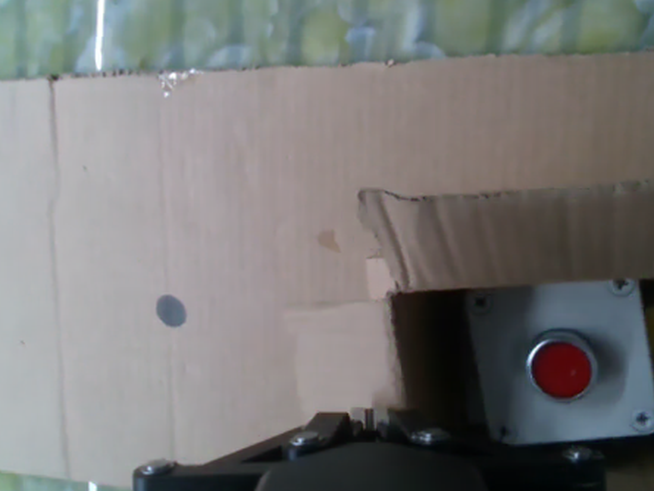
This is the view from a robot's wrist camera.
Prompt: Farther one, the spot at pixel (631, 346) or the spot at pixel (193, 315)? Reply in plain English.
Response: Between the spot at pixel (631, 346) and the spot at pixel (193, 315), the more distant from the lens is the spot at pixel (193, 315).

Prompt: Checking: how far is the spot at pixel (165, 390) from my camera right now? A rough figure will do. Reply in plain English.
Response: From the lens, the spot at pixel (165, 390) is about 448 mm away.

Prompt: From this vantage point, how far off is the spot at pixel (642, 447)? A rough figure will do. Reply in plain English.
Response: The depth of the spot at pixel (642, 447) is 301 mm.

Prompt: depth check: the spot at pixel (623, 66) vs the red button at (560, 368), which is farther
Reply in plain English.
Response: Between the red button at (560, 368) and the spot at pixel (623, 66), the one that lies farther from the camera is the spot at pixel (623, 66).

Prompt: Any idea how far the red button at (560, 368) is from the spot at pixel (642, 447)? A rough figure will do. Reply in plain English.
Response: The red button at (560, 368) and the spot at pixel (642, 447) are 83 mm apart.

Prompt: What's the depth to the spot at pixel (329, 58)? A rough figure will do. Reply in plain English.
Response: From the look of it, the spot at pixel (329, 58) is 380 mm from the camera.

Prompt: Could you work out the distance between the spot at pixel (69, 409) and the spot at pixel (165, 390)? A rough figure will do. Reply in plain English.
Response: Taking depth into account, the spot at pixel (69, 409) and the spot at pixel (165, 390) are 79 mm apart.

Prompt: i need the depth for the spot at pixel (69, 409)
A rough figure will do. Reply in plain English.
Response: Relative to the camera, the spot at pixel (69, 409) sits at a depth of 477 mm.

